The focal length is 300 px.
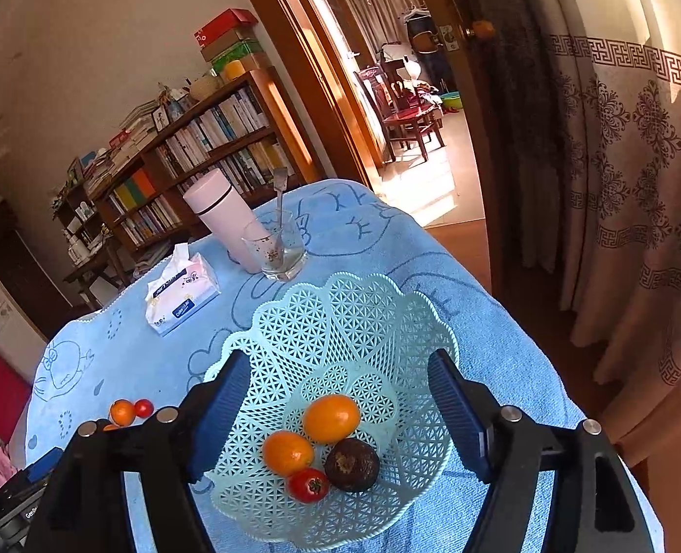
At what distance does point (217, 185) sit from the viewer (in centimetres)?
35.7

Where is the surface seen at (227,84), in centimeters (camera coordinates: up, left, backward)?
(79.5, 46.4, -99.7)

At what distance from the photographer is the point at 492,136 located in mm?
564

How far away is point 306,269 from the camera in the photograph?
0.389 meters

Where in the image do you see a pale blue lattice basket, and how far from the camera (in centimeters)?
[340, 313], 26.8 centimeters

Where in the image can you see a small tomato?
[308, 484]

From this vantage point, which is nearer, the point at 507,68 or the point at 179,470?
the point at 179,470

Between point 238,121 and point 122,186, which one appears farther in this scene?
point 122,186

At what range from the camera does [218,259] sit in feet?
1.701

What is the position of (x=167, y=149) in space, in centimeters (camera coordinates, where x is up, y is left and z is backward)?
(68.7, 93.3, -133.4)

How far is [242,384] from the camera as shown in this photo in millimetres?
107

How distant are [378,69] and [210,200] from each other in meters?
2.795

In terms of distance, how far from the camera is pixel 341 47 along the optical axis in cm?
211.2

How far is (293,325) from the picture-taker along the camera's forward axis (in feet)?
0.915

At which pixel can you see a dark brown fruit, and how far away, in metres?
(351, 464), 0.170 metres

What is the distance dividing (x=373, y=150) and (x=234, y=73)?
163.5cm

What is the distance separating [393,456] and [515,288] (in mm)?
1034

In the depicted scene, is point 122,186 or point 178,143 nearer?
point 178,143

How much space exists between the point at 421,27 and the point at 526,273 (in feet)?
13.303

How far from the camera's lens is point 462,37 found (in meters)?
0.418
